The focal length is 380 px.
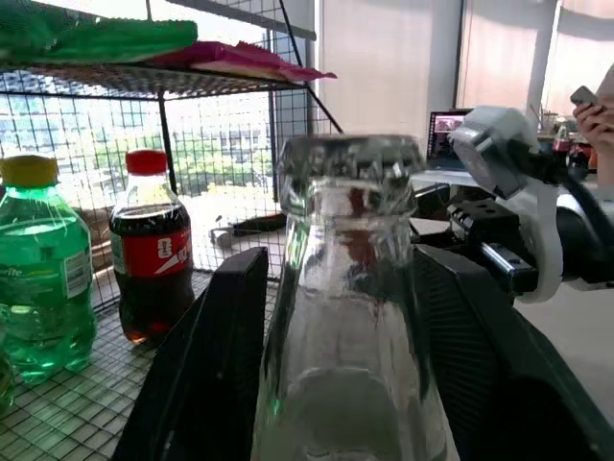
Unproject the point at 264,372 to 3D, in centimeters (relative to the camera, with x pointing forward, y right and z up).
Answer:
(9.2, -1.0, -3.4)

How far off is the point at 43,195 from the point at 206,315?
9.21 inches

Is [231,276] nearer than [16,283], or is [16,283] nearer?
[231,276]

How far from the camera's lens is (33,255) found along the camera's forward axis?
0.769 feet

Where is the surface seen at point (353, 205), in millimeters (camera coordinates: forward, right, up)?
(84, 10, 6)

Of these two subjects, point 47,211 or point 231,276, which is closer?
point 231,276

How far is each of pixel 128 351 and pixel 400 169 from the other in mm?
295

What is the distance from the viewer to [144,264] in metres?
0.28

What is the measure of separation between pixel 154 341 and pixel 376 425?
27.5 cm

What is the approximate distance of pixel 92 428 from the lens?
0.735 ft

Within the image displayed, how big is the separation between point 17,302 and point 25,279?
18mm

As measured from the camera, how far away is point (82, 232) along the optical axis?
0.863 feet

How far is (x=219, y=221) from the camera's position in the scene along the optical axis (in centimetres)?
61.7

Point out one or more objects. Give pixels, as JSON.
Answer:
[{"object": "clear bottle", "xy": [354, 288]}]

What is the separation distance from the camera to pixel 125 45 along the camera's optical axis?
0.16 m

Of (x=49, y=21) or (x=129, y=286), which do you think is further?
(x=129, y=286)

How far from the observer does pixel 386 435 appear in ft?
0.28

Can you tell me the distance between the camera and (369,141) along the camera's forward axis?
8.3 cm
